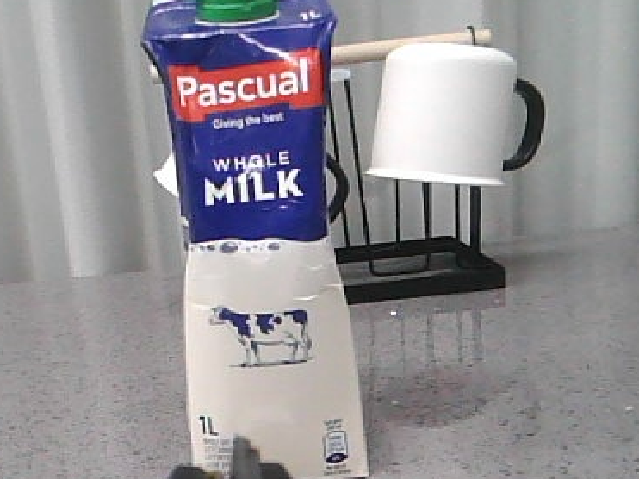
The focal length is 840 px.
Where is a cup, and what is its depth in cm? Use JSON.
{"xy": [443, 109], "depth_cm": 55.2}
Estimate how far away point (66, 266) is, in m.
0.798
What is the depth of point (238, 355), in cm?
33.5
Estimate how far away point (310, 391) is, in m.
0.343
